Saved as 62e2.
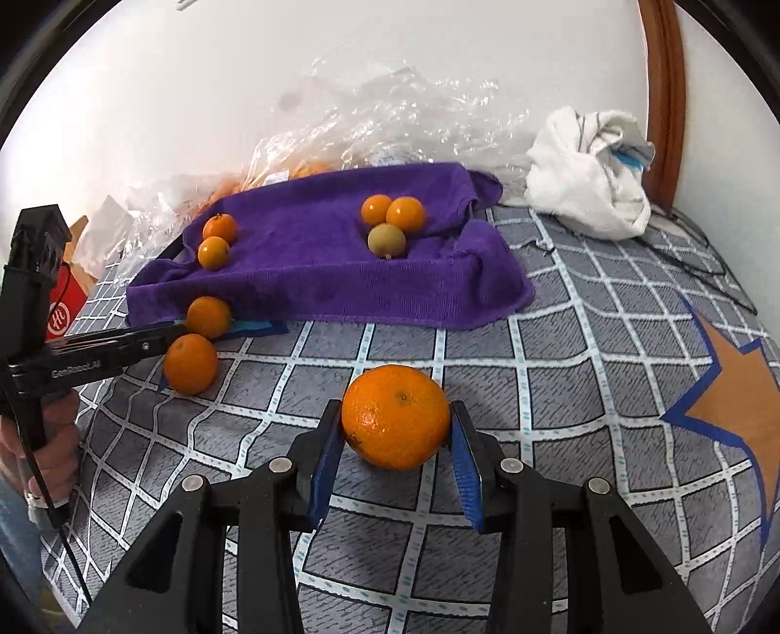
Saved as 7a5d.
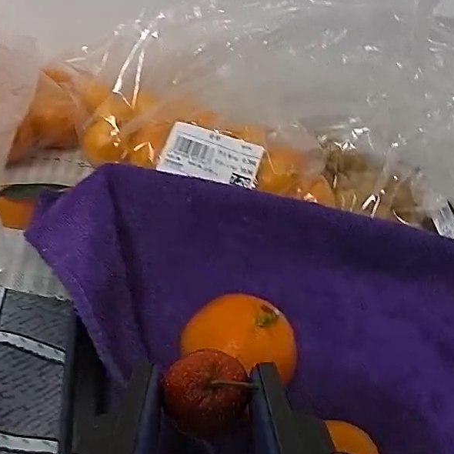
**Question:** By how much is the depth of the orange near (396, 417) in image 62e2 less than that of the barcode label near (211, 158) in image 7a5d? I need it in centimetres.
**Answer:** 18.0 cm

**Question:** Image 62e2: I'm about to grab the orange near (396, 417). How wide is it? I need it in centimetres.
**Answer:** 4.1 cm

